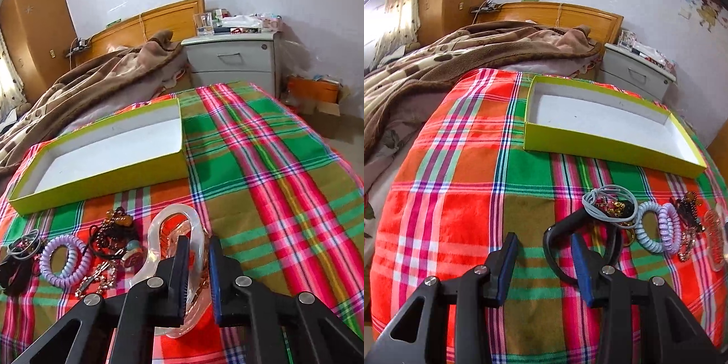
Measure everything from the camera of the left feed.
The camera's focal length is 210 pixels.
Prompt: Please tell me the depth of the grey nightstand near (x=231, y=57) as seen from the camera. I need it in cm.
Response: 72.3 cm.

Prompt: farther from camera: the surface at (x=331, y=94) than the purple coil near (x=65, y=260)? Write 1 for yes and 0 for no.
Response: 1

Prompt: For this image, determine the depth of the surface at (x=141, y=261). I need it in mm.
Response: 155 mm.

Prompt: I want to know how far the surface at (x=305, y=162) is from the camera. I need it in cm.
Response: 18.7 cm.

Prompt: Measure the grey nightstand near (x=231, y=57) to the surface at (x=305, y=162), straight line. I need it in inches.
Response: 29.0 in.

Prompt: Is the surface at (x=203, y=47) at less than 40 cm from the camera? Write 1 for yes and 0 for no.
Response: 0

